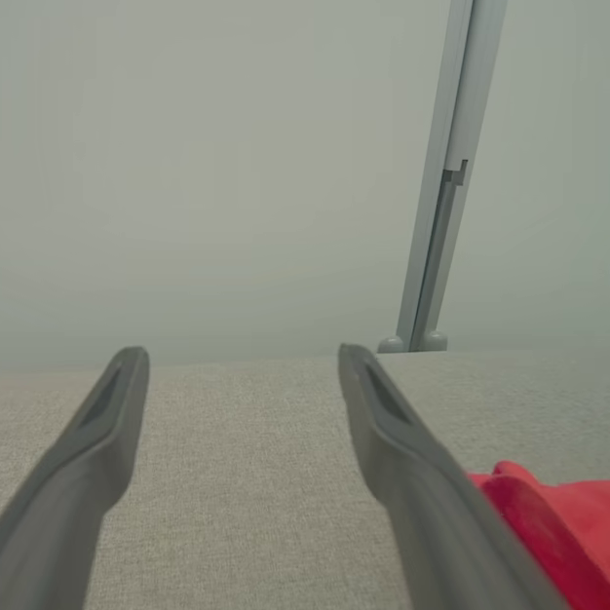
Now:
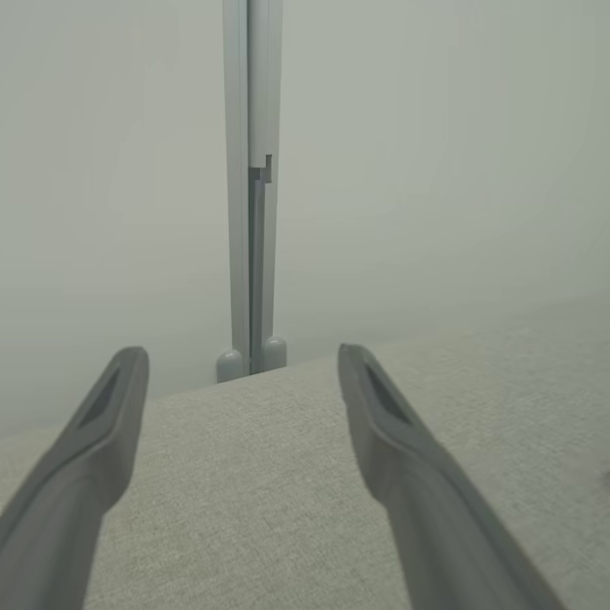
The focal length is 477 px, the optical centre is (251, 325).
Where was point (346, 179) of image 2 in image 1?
[536, 190]
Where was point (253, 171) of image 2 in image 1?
[447, 173]
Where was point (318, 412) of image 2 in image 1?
[497, 384]
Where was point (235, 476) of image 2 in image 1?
[427, 413]
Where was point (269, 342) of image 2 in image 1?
[431, 335]
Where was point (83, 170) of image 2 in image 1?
[301, 161]
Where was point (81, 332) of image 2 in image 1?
[272, 298]
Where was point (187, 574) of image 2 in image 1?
hidden
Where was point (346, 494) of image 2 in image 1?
[523, 442]
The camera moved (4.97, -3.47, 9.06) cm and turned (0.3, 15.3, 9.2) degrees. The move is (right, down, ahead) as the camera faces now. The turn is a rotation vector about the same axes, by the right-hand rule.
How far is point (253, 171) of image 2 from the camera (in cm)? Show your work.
Match in image 1: (447, 173)
Lens distortion: small
With the camera's turn undone = (447, 173) rotated by (-0.3, -15.3, -9.2) degrees = (286, 167)
Parallax in x = 286 − 253 = 33 px
Pixels from centre = 286 − 251 = 35 px
Depth = (focal length × move right − pixels from centre × move ahead) / parallax = (477 × 4.97 − 35 × 9.06) / 33 = (2370.69 − 317.1) / 33 = 2053.59 / 33 = 62.2 cm
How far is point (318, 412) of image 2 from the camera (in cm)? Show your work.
Match in image 1: (497, 384)
Lens distortion: small
With the camera's turn undone = (497, 384) rotated by (-0.3, -15.3, -9.2) degrees = (358, 354)
Parallax in y = 354 − 412 = -58 px
Pixels from centre = 354 − 325 = 29 px
Depth = (focal length × move down − pixels from centre × move ahead) / parallax = (477 × (-3.47) − 29 × 9.06) / (-58) = (-1655.19 − 262.74) / (-58) = -1917.93 / (-58) = 33.1 cm
